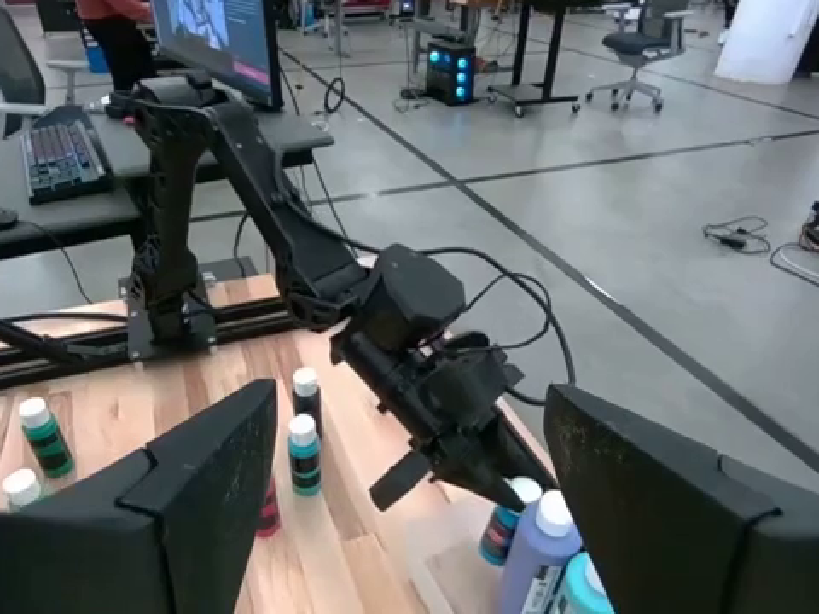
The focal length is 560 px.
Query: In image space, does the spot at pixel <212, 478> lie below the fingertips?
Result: Yes.
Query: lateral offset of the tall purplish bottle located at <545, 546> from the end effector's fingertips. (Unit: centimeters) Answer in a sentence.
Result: For the fingers to line up with the tall purplish bottle located at <545, 546>, the hand should shift 12.8 centimeters to the right.
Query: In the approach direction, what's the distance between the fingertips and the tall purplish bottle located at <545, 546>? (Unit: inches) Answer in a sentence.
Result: In the gripper's forward direction, the gap from the tips to the tall purplish bottle located at <545, 546> measures 9.2 inches.
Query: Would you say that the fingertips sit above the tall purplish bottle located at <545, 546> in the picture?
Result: Yes.
